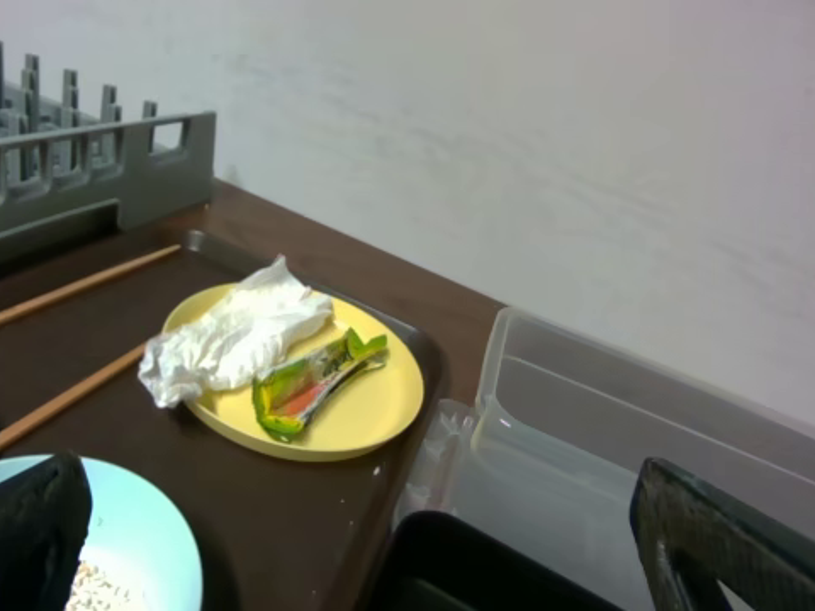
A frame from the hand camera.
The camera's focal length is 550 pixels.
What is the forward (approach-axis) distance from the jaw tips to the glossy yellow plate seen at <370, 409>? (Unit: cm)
about 24.2 cm
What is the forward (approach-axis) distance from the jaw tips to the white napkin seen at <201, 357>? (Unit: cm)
about 23.3 cm
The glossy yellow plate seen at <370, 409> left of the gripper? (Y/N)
N
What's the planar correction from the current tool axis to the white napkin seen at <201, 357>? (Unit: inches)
3.9 in left, then 4.2 in down
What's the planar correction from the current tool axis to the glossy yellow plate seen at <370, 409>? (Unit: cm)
1.0 cm right, then 15.2 cm down
